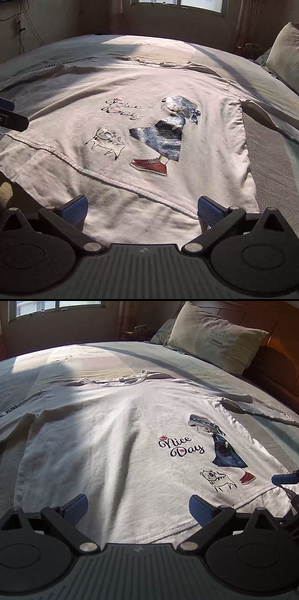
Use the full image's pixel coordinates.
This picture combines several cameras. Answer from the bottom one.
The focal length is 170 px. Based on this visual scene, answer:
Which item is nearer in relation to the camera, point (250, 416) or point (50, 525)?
point (50, 525)

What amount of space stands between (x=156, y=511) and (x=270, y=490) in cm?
20.8

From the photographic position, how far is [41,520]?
0.08m

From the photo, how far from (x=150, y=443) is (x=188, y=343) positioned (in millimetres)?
1025

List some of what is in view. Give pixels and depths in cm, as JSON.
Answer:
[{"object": "white T-shirt", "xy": [104, 443], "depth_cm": 26.4}, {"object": "pillow", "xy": [214, 338], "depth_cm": 79.6}]

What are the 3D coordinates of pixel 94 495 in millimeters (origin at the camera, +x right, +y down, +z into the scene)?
(-66, 54, 194)

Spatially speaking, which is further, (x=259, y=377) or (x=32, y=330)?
(x=32, y=330)

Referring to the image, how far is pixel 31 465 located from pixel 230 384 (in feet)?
2.46

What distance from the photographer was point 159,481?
0.742ft

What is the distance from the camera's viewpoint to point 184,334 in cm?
96.1

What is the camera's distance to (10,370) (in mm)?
601

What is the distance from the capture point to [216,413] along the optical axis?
15.36 inches

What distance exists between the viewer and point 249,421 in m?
0.41

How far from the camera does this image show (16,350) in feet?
4.94

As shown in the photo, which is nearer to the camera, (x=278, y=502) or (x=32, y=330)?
(x=278, y=502)

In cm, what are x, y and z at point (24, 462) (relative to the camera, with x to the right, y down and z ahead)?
(-18.6, 1.6, 20.7)

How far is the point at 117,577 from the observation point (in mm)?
43

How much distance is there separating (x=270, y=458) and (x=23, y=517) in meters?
0.40
